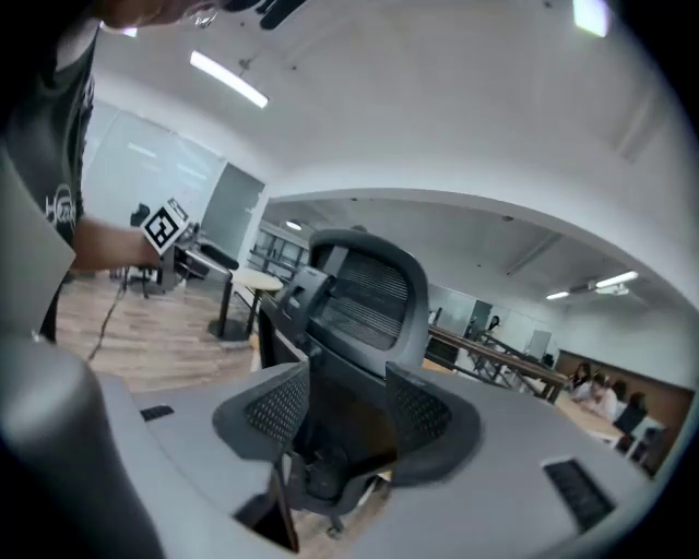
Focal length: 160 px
[request] Estimate depth: the spot at pixel (371, 169). Roughly is fine.
[reply] about 1.8 m
[request] Estimate depth: the spot at pixel (314, 186). Roughly is fine.
[reply] about 2.3 m
[request] Estimate depth: the spot at pixel (274, 164). Roughly is fine.
[reply] about 2.7 m
[request] Estimate depth: the spot at pixel (251, 150). Roughly is fine.
[reply] about 2.3 m
[request] Estimate depth: the spot at pixel (236, 197). Roughly is fine.
[reply] about 2.5 m
[request] Estimate depth: the spot at pixel (223, 176). Roughly is fine.
[reply] about 2.1 m
